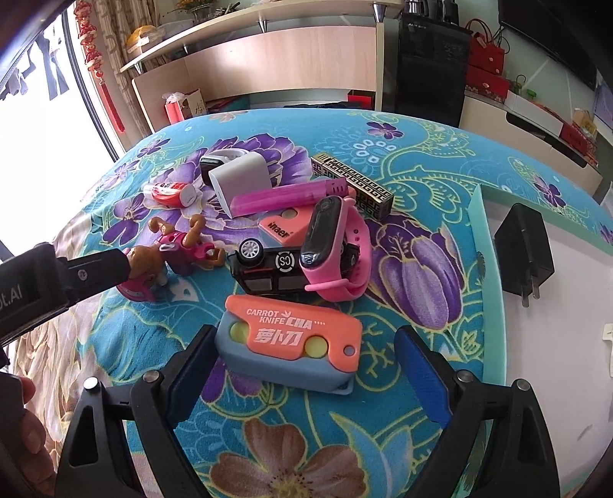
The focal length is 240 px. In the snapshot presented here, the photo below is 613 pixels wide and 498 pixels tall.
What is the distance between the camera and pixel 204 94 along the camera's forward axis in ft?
3.88

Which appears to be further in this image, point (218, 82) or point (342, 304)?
point (218, 82)

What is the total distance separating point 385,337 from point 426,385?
0.05m

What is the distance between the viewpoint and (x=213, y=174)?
15.8cm

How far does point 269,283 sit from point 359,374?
67 mm

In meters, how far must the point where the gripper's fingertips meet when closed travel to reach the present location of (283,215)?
0.07

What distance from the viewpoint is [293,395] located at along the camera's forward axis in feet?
0.34

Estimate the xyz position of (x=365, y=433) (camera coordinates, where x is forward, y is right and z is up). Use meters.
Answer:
(0.090, 0.029, -0.082)

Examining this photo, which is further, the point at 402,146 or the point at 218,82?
the point at 218,82

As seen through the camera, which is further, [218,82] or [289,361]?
[218,82]

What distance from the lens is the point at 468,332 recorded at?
0.369 ft

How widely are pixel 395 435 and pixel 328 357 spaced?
58mm

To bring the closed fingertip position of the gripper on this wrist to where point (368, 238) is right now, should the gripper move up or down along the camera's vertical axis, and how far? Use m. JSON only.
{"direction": "up", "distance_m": 0.053}

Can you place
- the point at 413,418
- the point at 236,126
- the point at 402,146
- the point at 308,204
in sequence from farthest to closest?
the point at 236,126 → the point at 402,146 → the point at 308,204 → the point at 413,418

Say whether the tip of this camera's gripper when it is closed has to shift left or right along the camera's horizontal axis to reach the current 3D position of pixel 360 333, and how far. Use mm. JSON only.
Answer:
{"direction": "right", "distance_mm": 23}

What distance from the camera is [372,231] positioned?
0.537 ft

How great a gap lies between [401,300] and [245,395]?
103mm

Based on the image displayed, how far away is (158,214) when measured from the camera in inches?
7.77

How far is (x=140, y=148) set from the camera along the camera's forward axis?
1.062 ft

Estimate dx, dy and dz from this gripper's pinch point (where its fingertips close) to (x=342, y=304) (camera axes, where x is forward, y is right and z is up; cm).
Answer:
(0.4, 2.0, 1.3)

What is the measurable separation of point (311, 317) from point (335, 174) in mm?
124

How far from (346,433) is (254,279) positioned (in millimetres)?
92

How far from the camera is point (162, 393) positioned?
0.198ft

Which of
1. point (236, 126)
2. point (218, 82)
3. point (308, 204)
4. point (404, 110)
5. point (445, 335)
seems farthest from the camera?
point (218, 82)

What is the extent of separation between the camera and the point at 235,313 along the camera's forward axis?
0.10 meters

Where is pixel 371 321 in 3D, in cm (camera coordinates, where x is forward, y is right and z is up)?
(12.6, 3.7, -3.3)

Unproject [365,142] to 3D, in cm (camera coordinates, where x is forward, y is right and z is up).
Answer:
(22.5, 6.5, 13.1)
